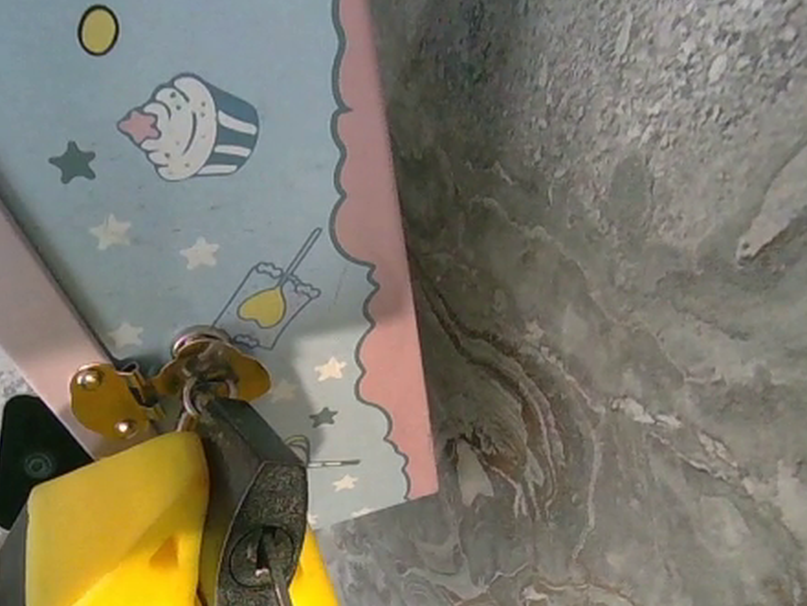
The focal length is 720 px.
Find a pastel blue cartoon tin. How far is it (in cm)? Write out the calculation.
Pixel: (178, 151)
Opposite edges: (159, 87), (232, 171)
Apparent span = √((232 - 159)² + (171 - 87)²) = 111 px
Physical span ≈ 1.6 cm
Depth = focal length · physical span / apparent span = 720 · 1.6 / 111 = 10.4 cm
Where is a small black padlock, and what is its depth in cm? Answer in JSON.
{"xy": [254, 507], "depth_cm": 11.2}
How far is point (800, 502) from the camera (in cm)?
9.1
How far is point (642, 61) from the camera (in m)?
0.10
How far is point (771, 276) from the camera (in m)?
0.09
